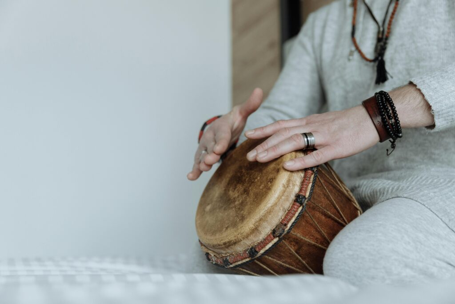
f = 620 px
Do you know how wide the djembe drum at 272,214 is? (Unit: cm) 22.2
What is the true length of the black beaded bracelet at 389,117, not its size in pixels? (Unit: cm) 8.0
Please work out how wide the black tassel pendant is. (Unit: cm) 1.7
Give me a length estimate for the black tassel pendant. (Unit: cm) 4.3
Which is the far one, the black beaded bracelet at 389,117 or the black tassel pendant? black tassel pendant
